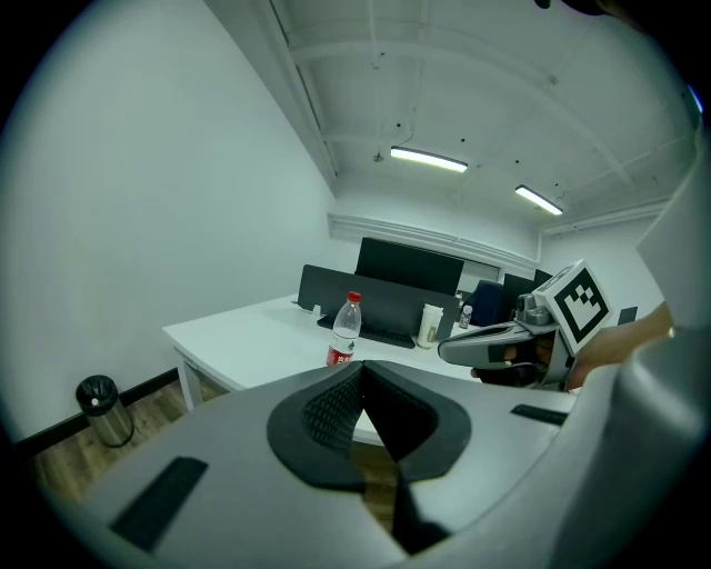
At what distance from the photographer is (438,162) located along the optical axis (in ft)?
6.61

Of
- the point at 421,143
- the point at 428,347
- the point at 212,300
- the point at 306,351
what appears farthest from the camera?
the point at 421,143

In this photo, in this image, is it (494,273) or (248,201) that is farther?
(494,273)

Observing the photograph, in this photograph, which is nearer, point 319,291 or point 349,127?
point 319,291

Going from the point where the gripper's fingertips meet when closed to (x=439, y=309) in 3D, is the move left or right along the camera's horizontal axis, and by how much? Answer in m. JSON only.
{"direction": "right", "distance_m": 0.347}

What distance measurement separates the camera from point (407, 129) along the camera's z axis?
2.03m

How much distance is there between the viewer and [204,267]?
0.97 m

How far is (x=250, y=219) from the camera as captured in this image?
1.33 m

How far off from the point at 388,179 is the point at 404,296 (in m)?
3.43

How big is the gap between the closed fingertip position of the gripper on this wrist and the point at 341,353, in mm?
296

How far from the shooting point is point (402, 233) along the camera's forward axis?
3.22m

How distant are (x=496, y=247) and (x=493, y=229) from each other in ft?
1.36

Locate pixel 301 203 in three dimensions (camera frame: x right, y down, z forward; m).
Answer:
(-0.796, -1.081, 2.168)

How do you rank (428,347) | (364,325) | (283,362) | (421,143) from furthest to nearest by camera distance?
(421,143), (364,325), (428,347), (283,362)

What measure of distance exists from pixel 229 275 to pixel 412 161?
3421 mm

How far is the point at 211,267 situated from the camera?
1029mm

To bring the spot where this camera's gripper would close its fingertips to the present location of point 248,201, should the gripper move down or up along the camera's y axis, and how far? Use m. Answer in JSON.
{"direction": "up", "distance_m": 0.757}

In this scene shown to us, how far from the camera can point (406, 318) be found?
0.80m

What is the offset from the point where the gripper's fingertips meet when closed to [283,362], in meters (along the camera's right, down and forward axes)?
(-0.211, 0.170, 0.300)

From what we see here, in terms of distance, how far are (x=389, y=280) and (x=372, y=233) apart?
266.8 cm

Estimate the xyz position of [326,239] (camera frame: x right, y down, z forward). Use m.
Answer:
(-0.671, -0.862, 3.388)

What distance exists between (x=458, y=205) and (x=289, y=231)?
133.86 inches

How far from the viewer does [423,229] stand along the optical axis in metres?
3.07

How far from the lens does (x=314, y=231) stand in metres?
2.79

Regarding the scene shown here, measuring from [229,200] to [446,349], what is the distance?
1.58 m

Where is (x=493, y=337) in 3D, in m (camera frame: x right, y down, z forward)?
(0.141, 0.059, 0.143)
